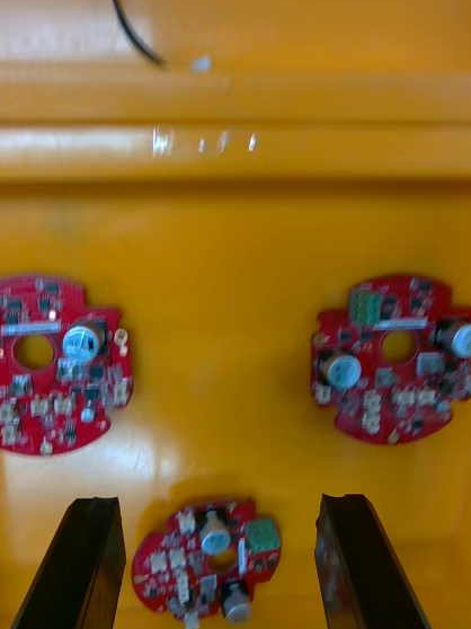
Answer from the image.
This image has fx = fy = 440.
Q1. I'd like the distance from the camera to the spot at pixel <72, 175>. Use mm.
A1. The camera is 131 millimeters from the spot at pixel <72, 175>.

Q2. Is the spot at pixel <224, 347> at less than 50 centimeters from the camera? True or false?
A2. true

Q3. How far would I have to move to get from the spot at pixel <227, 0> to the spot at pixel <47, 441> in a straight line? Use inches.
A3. I get 8.5 inches.

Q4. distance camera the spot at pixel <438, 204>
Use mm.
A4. Depth: 212 millimeters.

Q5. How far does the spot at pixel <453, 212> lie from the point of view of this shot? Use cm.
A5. Estimated at 21.5 centimeters.

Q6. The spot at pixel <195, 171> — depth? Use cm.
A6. It's 13.5 centimeters away.

